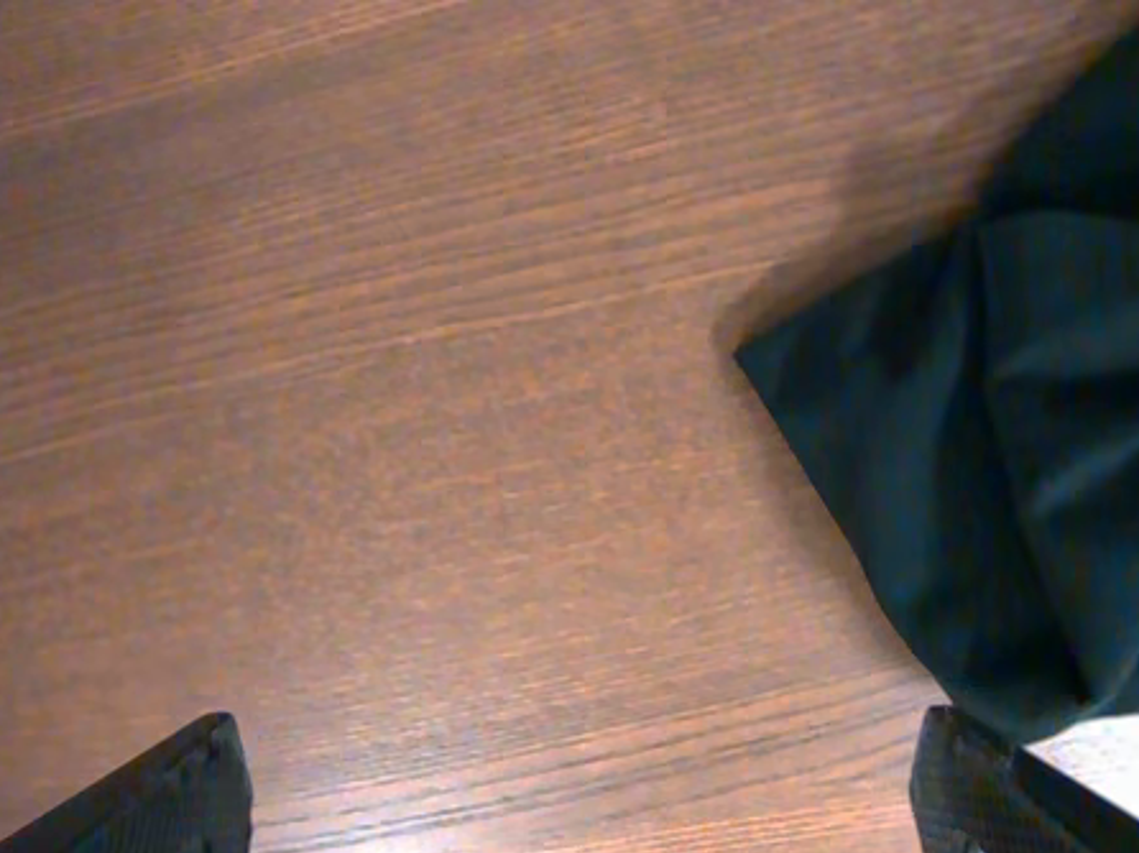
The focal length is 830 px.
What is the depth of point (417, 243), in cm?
27.3
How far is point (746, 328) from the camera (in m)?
0.26
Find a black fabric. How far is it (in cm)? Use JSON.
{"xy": [1086, 399], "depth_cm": 22.0}
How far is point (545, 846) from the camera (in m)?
0.29
